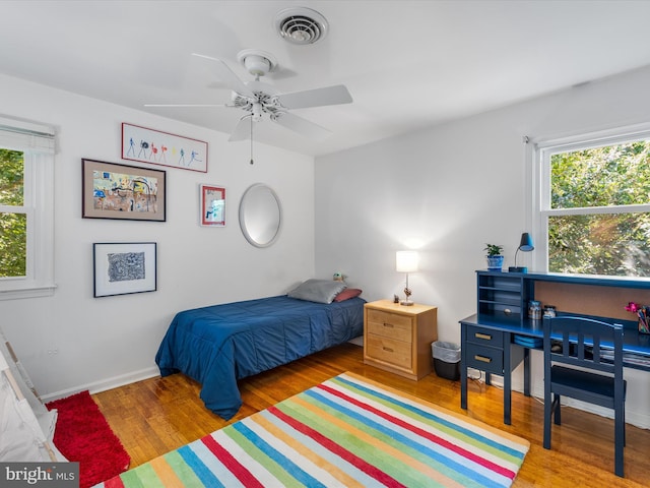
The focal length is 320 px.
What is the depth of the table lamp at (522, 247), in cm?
259.0
